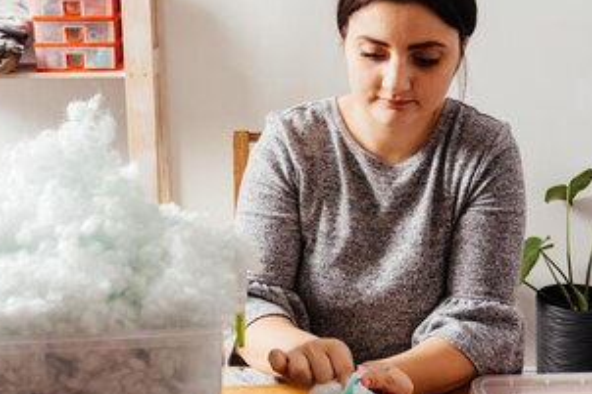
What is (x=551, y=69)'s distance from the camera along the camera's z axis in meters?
2.28

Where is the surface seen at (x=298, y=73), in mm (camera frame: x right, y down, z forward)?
(12, -363, 2276)

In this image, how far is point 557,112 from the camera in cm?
231

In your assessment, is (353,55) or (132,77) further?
(132,77)

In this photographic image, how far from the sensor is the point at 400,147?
4.06 ft

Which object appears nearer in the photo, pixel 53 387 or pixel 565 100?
pixel 53 387

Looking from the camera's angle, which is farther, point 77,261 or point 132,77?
point 132,77

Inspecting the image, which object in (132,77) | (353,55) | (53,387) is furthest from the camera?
(132,77)

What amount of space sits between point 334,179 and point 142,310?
0.71 m

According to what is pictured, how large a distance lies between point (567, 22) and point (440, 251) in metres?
1.34

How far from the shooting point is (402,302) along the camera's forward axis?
1.19 meters

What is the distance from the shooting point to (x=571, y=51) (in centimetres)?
227

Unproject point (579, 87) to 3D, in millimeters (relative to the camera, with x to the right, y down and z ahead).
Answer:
(869, -337, 2294)

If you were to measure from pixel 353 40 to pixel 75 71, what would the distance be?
3.57 feet

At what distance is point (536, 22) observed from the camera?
2.25 meters

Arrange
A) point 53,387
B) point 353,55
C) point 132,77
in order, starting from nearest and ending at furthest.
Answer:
point 53,387 < point 353,55 < point 132,77

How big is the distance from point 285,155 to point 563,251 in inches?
58.5

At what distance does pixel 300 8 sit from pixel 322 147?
108 cm

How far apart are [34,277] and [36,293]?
1 cm

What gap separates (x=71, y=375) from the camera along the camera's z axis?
56 cm

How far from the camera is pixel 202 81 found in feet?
7.45

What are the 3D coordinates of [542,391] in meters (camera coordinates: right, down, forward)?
(0.29, 0.23, 0.87)

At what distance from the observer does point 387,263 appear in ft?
3.97
